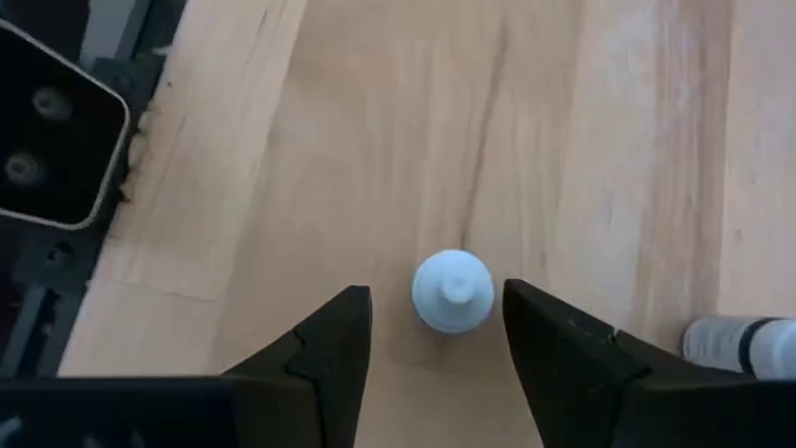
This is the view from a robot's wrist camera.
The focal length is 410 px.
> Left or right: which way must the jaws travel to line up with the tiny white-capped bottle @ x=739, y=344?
right
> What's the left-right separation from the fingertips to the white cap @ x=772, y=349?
right: 67 mm
